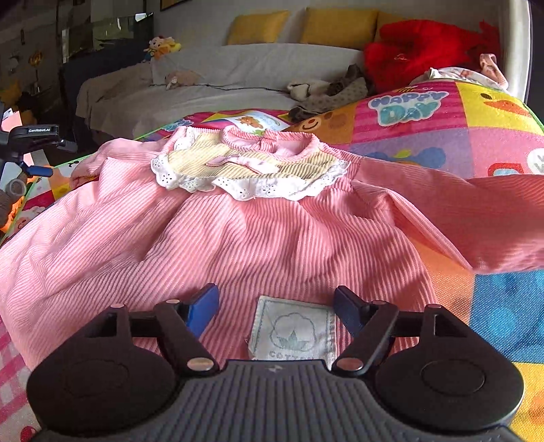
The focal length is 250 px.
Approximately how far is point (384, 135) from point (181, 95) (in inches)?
46.93

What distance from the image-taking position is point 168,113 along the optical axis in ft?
2.89

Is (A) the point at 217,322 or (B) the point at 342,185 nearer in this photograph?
(A) the point at 217,322

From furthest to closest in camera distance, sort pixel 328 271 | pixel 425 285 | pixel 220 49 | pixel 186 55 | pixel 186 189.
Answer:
1. pixel 186 55
2. pixel 220 49
3. pixel 186 189
4. pixel 328 271
5. pixel 425 285

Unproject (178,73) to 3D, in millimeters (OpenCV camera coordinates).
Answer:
(-600, -963, 1272)

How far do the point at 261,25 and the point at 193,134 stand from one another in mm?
1307

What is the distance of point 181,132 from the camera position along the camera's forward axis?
311 mm

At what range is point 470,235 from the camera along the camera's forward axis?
158 millimetres

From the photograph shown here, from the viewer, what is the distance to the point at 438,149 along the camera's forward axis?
10.40 inches

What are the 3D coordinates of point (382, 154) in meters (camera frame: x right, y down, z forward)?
(0.152, -0.107, 0.329)

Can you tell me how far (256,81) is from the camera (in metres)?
1.17

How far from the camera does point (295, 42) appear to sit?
1130 millimetres

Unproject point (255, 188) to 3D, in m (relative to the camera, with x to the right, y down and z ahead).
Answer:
(-0.017, -0.035, 0.209)

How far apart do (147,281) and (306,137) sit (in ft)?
0.88

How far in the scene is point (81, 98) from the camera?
1.37 m

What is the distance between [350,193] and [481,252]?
126 millimetres

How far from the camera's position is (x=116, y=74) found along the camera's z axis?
150.0 cm

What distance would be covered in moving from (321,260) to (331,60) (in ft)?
3.63

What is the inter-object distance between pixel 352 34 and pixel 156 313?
130.7cm

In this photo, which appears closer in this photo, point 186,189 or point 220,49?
point 186,189

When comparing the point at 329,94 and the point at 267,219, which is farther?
the point at 329,94

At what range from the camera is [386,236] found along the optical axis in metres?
0.17

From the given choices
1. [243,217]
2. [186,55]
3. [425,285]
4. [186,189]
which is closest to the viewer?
[425,285]
